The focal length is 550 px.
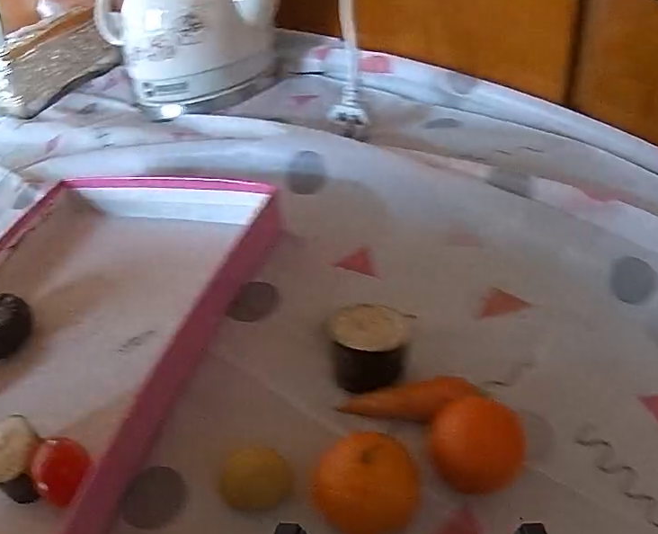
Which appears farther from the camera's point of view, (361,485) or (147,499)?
(147,499)

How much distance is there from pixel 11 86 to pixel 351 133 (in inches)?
19.36

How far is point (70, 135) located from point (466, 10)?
40.1 centimetres

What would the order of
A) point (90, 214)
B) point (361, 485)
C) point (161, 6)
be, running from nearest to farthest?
1. point (361, 485)
2. point (90, 214)
3. point (161, 6)

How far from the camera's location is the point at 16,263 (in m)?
0.35

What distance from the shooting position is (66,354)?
28.6 cm

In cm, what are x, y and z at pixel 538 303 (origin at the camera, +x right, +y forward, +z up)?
(11.5, 29.0, -1.8)

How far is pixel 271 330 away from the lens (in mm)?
286

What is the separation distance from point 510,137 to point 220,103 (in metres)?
0.28

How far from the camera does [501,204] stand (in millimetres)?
332

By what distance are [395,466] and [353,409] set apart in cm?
5.5

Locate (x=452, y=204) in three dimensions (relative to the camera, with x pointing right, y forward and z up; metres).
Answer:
(0.076, 0.342, 0.041)

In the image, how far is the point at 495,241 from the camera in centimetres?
32.7

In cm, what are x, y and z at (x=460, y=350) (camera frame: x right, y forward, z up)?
(6.6, 27.0, -4.1)

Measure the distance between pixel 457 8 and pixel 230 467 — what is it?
1.377ft

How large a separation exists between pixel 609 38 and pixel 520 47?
0.08m

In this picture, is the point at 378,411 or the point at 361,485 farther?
the point at 378,411

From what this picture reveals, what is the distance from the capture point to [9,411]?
25.9 cm

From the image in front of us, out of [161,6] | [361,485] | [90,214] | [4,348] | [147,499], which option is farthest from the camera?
[161,6]

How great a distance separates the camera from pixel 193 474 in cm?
22.5

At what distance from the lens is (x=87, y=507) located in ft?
0.62

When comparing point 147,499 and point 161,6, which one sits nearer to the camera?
point 147,499

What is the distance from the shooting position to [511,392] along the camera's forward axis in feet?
0.81
